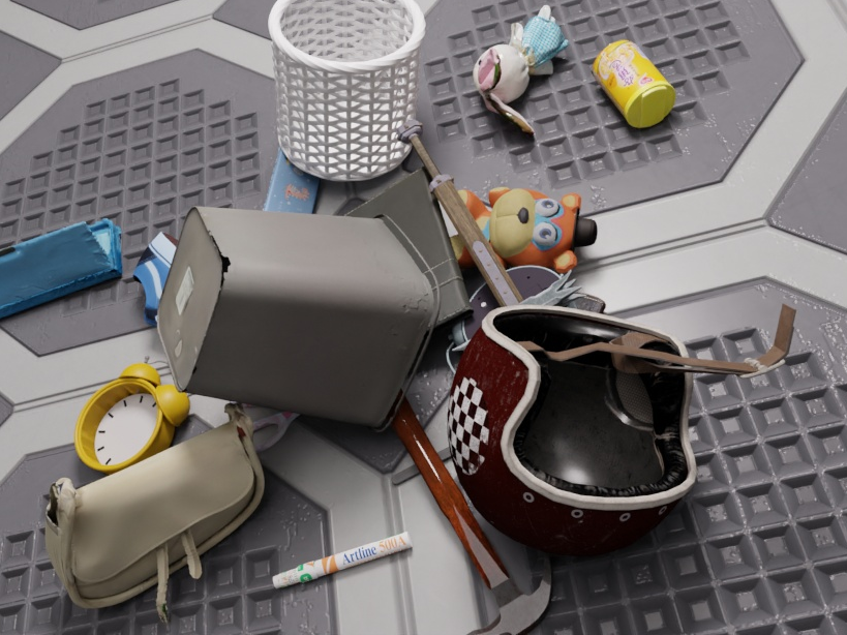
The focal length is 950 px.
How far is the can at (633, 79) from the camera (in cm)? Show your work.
Opposite edges: (606, 45), (662, 120)
Actual size parallel to the image plane ≈ 11.8 cm
Size in pixels = √((662 − 606)² + (120 − 45)²) = 94 px
Depth = focal length × actual size / size in pixels = 950 × 11.8 / 94 = 119.3 cm
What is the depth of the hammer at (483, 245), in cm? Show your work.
Opposite edges: (406, 124), (589, 306)
Actual size parallel to the image plane ≈ 29.0 cm
Size in pixels = √((589 − 406)² + (306 − 124)²) = 258 px
Depth = focal length × actual size / size in pixels = 950 × 29.0 / 258 = 106.8 cm
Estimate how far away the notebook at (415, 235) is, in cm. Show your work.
Opposite edges: (384, 188), (467, 312)
Actual size parallel to the image plane ≈ 17.6 cm
Size in pixels = √((467 − 384)² + (312 − 188)²) = 149 px
Depth = focal length × actual size / size in pixels = 950 × 17.6 / 149 = 112.2 cm
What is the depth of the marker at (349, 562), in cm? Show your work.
Opposite edges: (272, 583), (411, 539)
Actual size parallel to the image plane ≈ 14.8 cm
Size in pixels = √((411 − 272)² + (583 − 539)²) = 146 px
Depth = focal length × actual size / size in pixels = 950 × 14.8 / 146 = 96.3 cm
